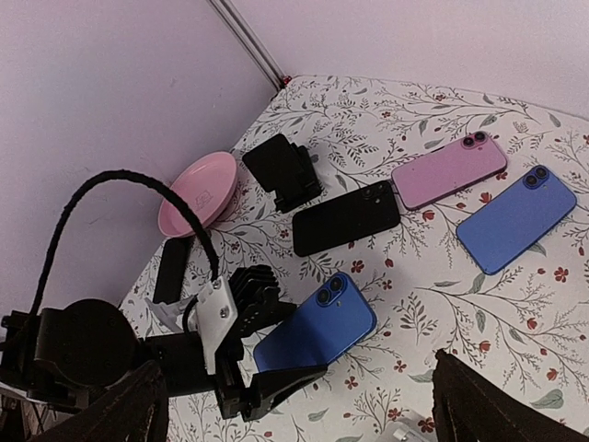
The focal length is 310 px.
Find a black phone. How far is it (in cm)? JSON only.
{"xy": [364, 212], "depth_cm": 39.2}
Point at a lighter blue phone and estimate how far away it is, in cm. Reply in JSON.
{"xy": [502, 230], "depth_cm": 28.8}
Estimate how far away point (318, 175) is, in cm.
47.6
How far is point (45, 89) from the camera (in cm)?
40.8
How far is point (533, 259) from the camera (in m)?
0.260
